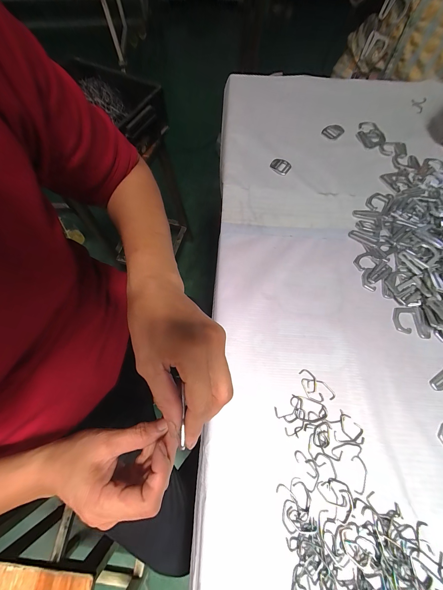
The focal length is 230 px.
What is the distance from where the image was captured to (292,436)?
0.296m

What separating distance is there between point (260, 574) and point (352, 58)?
1.281 meters

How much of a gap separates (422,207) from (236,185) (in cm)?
35.2

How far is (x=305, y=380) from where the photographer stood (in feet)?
1.052

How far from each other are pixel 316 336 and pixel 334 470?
166mm

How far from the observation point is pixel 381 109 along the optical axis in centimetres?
57.3

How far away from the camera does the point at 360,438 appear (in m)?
0.296

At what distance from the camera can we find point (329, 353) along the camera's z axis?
338 millimetres

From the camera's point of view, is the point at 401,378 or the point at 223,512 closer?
the point at 223,512

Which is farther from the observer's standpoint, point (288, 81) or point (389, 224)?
point (288, 81)

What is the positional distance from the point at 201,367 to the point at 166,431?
10.5cm

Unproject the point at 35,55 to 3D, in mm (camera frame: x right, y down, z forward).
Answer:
(-125, -160, 155)

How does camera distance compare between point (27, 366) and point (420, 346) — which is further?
point (420, 346)

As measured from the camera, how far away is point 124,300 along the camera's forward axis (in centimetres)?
33.9

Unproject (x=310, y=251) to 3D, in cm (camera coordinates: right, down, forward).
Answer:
(15.1, -7.4, 39.2)

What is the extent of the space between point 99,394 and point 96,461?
12.6cm

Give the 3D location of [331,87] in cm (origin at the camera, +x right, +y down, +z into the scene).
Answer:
(28.6, -53.7, 60.1)

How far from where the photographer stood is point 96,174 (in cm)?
21.8

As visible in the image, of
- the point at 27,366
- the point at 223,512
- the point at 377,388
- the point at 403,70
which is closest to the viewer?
the point at 27,366

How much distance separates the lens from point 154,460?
18.7 centimetres

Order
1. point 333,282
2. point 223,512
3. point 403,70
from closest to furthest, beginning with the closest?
point 223,512 < point 333,282 < point 403,70

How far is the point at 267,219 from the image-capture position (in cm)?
41.9

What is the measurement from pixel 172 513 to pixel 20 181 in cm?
56.1
